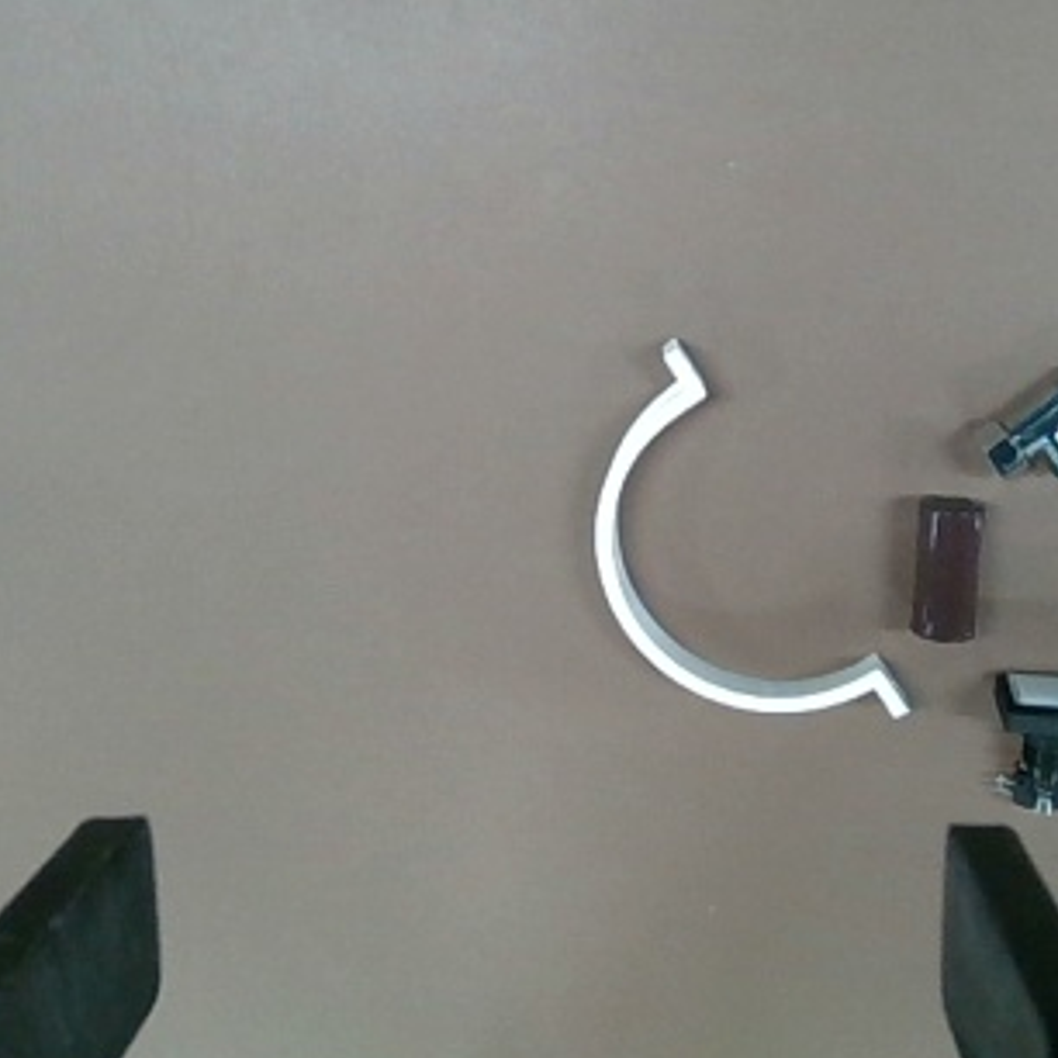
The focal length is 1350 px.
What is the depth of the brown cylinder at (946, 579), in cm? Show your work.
True size ≈ 6.4 cm
Opposite edges: (943, 641), (952, 500)
Size in the image = √((952 - 943)² + (641 - 500)²) = 141 px
Depth = focal length · true size / size in the image = 1350 · 6.4 / 141 = 61.3 cm
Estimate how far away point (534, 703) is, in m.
0.65
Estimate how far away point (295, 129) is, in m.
0.61
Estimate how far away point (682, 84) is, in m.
0.59
